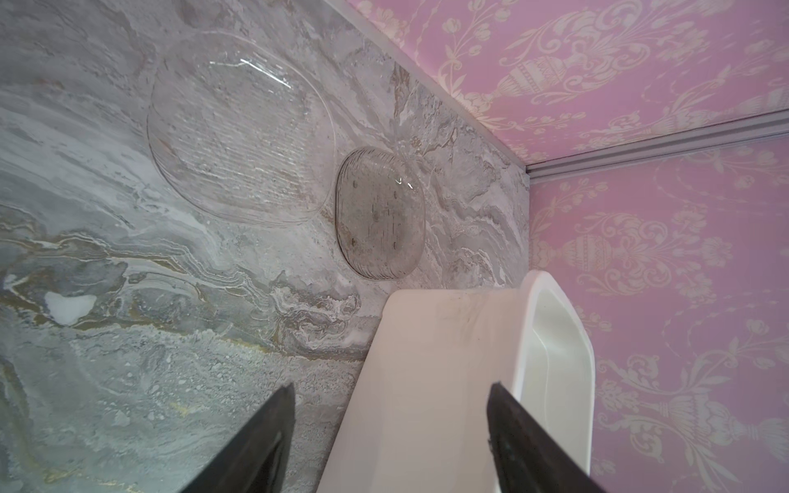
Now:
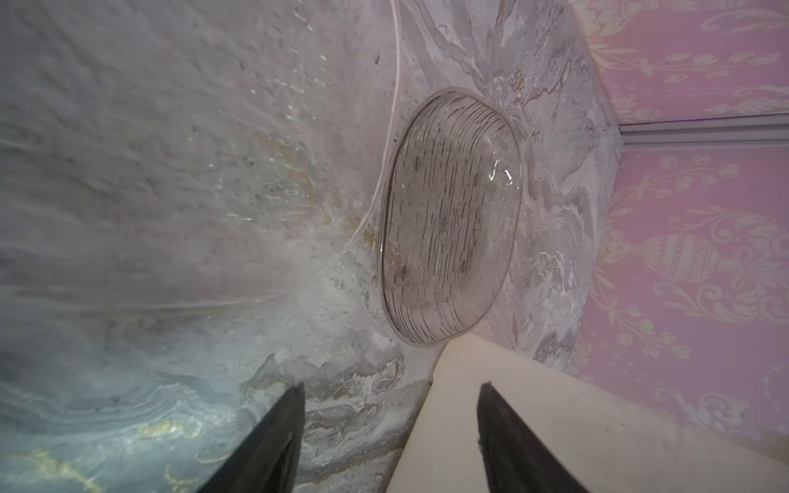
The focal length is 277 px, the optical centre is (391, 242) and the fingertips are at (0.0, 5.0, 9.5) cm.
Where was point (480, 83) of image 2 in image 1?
[389, 144]
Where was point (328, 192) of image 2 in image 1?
[308, 195]
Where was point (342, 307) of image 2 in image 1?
[318, 254]
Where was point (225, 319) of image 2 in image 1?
[264, 246]
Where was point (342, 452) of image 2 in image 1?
[324, 345]
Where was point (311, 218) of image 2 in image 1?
[300, 207]
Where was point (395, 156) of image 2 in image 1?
[337, 177]
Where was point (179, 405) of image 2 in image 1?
[244, 283]
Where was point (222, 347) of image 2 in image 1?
[262, 260]
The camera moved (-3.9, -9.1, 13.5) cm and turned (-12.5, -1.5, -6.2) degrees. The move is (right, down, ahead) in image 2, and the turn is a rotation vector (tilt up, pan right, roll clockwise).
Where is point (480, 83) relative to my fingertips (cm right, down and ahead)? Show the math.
Same point in image 1: (389, 144)
Lens distortion: small
Corrected for the turn = (389, 144) rotated by (12.5, 1.5, 6.2) degrees = (412, 70)
Disparity in x = 412 - 480 = -68 px
Pixels from centre = 412 - 391 = 21 px
Depth = (focal length * move right - pixels from centre * move ahead) / disparity = (277 * (-3.9) - 21 * 13.5) / (-68) = (-1080.3 - 283.5) / (-68) = -1363.8 / (-68) = 20.1 cm
Right of the camera ~ 6.4 cm
Down from the camera ~ -10.8 cm
Offset = (right, down, depth) - fingertips = (6.4, -10.8, 20.1) - (0.0, 5.0, 9.5) = (6.4, -15.8, 10.6) cm
Would the fingertips close on that exact spot? no
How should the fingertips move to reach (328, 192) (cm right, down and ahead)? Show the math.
Same point in image 1: (308, 195)
Lens distortion: small
Corrected for the turn = (308, 195) rotated by (12.5, 1.5, 6.2) degrees = (320, 121)
Disparity in y = 121 - 192 = -71 px
Pixels from centre = 121 - 242 = -121 px
Depth = (focal length * move down - pixels from centre * move ahead) / disparity = (277 * (-9.1) - (-121) * 13.5) / (-71) = (-2520.7 - (-1633.5)) / (-71) = -887.2 / (-71) = 12.5 cm
Right of the camera ~ -2.8 cm
Down from the camera ~ -2.1 cm
Offset = (right, down, depth) - fingertips = (-2.8, -2.1, 12.5) - (0.0, 5.0, 9.5) = (-2.8, -7.1, 3.0) cm
Would the fingertips close on that exact spot? no
